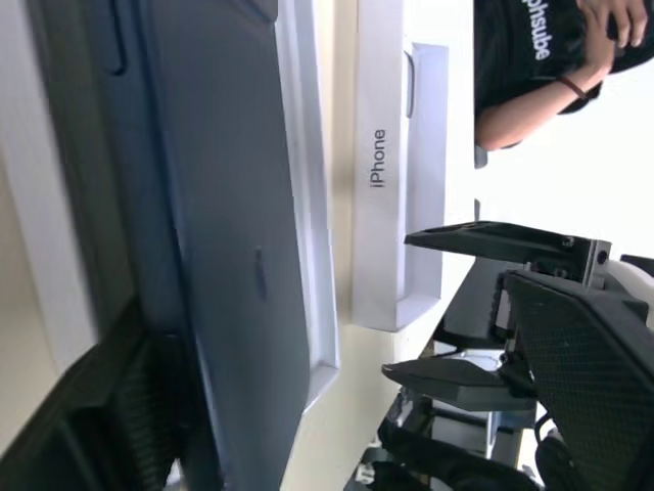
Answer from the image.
Question: what is distance between pixel (x=563, y=390) and pixel (x=190, y=201)
(in inches) Tell me briefly.
Answer: The straight-line distance between pixel (x=563, y=390) and pixel (x=190, y=201) is 3.0 inches.

Question: Camera distance of pixel (x=190, y=201), in inches? Tell me briefly.
Answer: From where the picture was taken, pixel (x=190, y=201) is about 2.7 inches away.

Question: Judging by depth only, is pixel (x=128, y=242) nearer to the viewer than pixel (x=39, y=119)?
Answer: yep

Question: For the log: distance between pixel (x=179, y=182) and pixel (x=55, y=321), in inches? Tell me briefly.
Answer: The actual distance between pixel (x=179, y=182) and pixel (x=55, y=321) is close to 2.2 inches.

Question: Could you work out the distance between pixel (x=39, y=119) and pixel (x=547, y=360), in inches? Tell me briefly.
Answer: The distance separating pixel (x=39, y=119) and pixel (x=547, y=360) is roughly 4.8 inches.

Question: How far from the camera would you say pixel (x=55, y=321) is, in inches? Tell me briefly.
Answer: Measured from the camera, pixel (x=55, y=321) is 3.7 inches away.

Question: distance camera pixel (x=179, y=182)
(in inches) Tell me briefly.
Answer: The camera is separated from pixel (x=179, y=182) by 2.6 inches.

